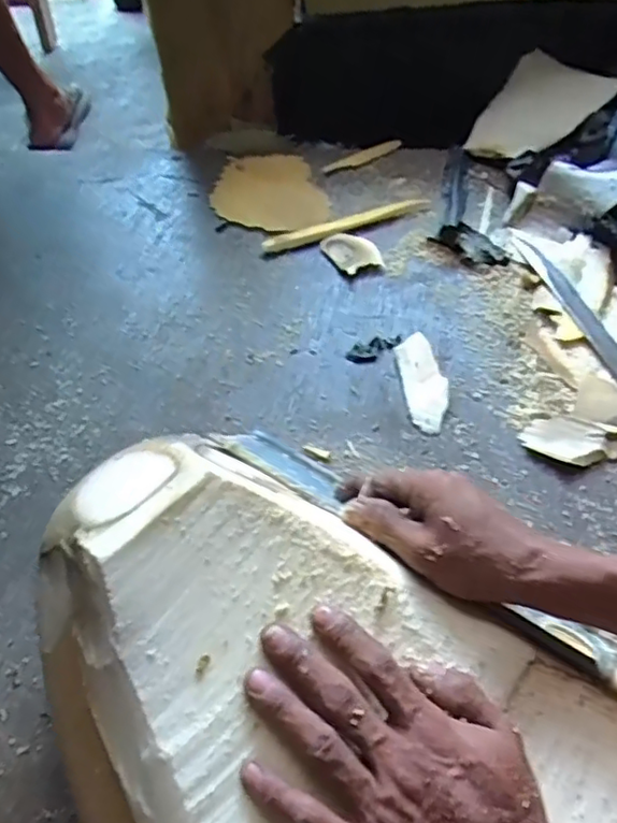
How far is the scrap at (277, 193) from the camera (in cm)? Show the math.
Opposite edges: (210, 204), (327, 195)
True size ~ 16.6 cm
Size in the image = sqrt((327 - 210)**2 + (204 - 195)**2) = 117 px
Focal length ~ 650 px
Depth = focal length * true size / size in the image = 650 * 16.6 / 117 = 92.2 cm
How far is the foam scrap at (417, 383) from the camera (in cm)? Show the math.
Opposite edges: (412, 333), (437, 434)
True size ~ 10.9 cm
Size in the image = sqrt((437 - 412)**2 + (434 - 333)**2) = 104 px
Depth = focal length * true size / size in the image = 650 * 10.9 / 104 = 68.1 cm
